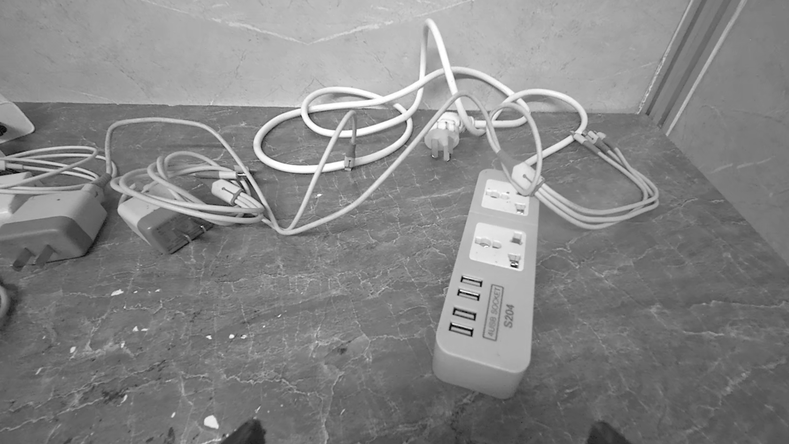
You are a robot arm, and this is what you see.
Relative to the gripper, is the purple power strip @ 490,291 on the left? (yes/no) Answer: No
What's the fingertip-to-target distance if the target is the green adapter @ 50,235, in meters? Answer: Distance is 0.291 metres.
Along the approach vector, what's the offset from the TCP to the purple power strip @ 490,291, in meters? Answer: About 0.094 metres.
